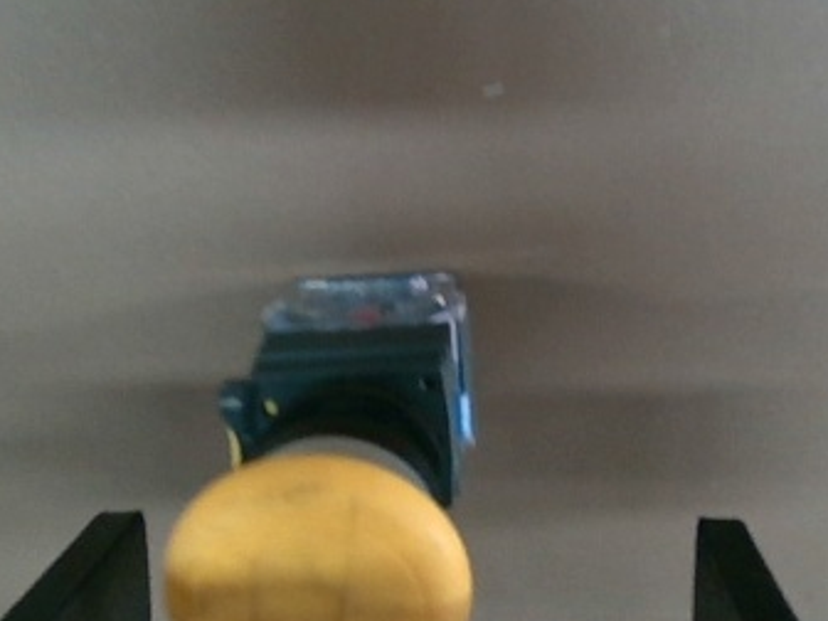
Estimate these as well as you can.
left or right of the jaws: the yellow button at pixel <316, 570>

Going by the photo, left.

